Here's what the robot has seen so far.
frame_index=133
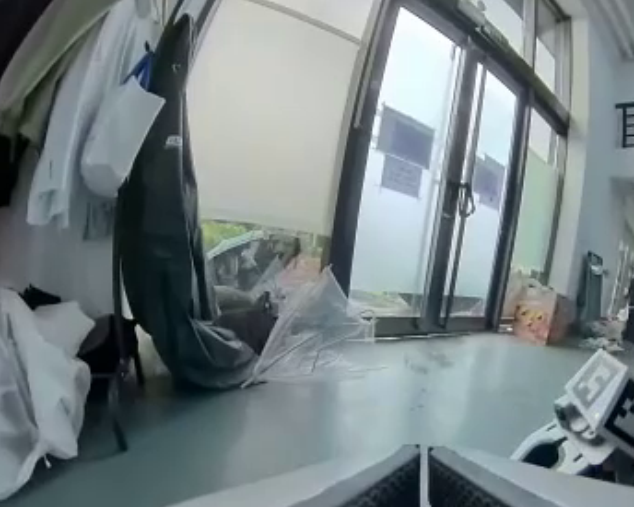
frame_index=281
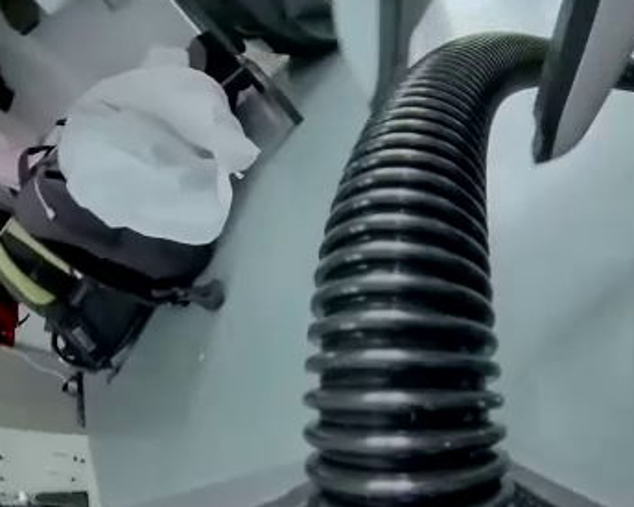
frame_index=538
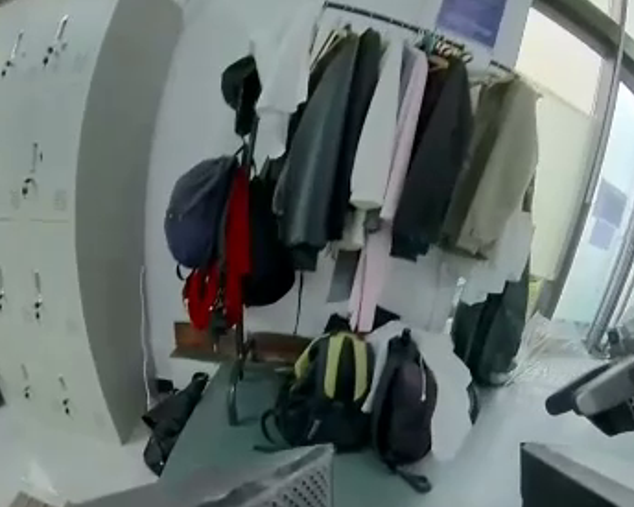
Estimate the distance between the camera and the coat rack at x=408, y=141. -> Close to 0.78 metres.
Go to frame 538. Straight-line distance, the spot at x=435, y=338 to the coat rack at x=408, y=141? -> Roughly 0.74 metres.
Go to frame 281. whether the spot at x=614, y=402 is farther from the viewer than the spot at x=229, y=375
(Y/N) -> N.
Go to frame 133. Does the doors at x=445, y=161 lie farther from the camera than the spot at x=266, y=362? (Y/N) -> Y.
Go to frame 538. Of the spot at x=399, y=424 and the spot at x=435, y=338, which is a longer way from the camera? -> The spot at x=435, y=338 is farther.
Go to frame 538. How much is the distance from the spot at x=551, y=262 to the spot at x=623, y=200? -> About 0.92 metres.
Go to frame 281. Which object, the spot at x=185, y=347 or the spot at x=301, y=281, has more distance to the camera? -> The spot at x=185, y=347, by depth.
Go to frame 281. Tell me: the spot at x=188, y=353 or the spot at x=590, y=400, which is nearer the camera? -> The closer one is the spot at x=590, y=400.
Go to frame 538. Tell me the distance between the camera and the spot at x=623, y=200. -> It's about 1.36 metres away.
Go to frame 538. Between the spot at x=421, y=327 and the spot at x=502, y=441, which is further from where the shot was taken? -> I'd go with the spot at x=421, y=327.
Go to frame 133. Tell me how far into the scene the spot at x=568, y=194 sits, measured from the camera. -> That's 2.32 metres.
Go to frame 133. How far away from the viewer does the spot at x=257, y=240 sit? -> About 1.70 metres.
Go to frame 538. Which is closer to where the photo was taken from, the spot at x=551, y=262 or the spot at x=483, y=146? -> That would be the spot at x=483, y=146.
